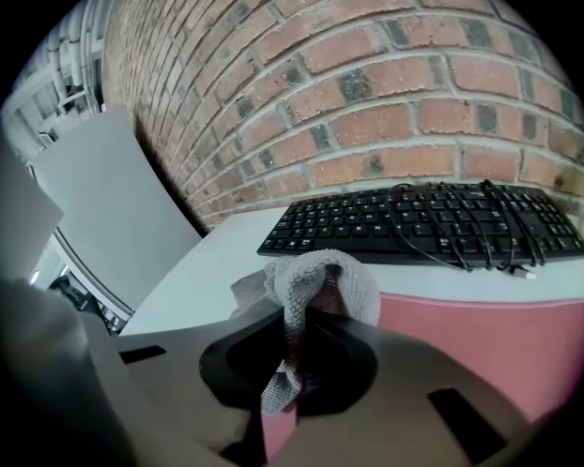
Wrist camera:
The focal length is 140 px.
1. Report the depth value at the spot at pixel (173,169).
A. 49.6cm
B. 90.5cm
A. 49.6cm
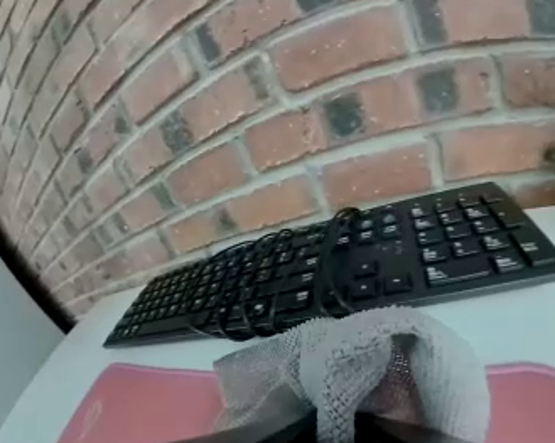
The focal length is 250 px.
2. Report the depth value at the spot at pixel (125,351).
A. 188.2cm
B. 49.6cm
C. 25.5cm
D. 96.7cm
C. 25.5cm
